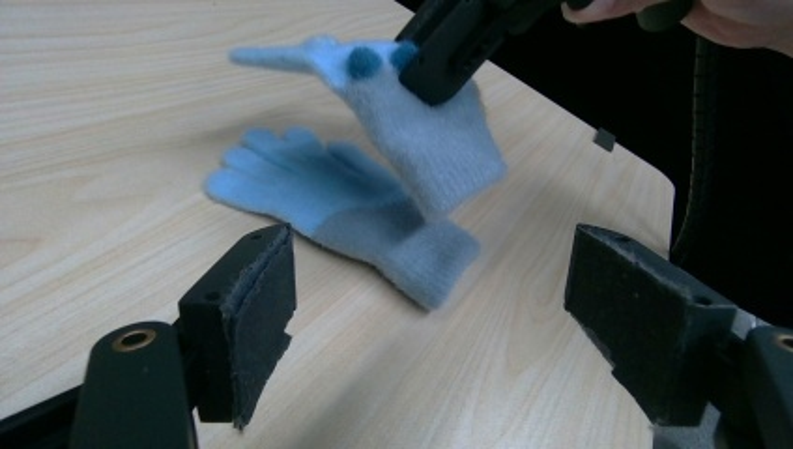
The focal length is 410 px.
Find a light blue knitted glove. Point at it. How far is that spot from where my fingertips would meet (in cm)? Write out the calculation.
Where the fingertips would meet: pixel (431, 251), depth ≈ 11.4 cm
Light blue knitted glove: pixel (432, 141), depth ≈ 16.2 cm
Ahead = object depth − fingertip depth = 16.2 − 11.4 = 4.8 cm
Right of the fingertips ≈ 0.5 cm
Down from the fingertips ≈ -4.1 cm
Straight-line distance = √(ahead² + right² + down²) = √(4.8² + 0.5² + (-4.1)²) = 6.3 cm
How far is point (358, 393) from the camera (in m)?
0.149
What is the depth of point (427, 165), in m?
0.158
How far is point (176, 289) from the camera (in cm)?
15.1
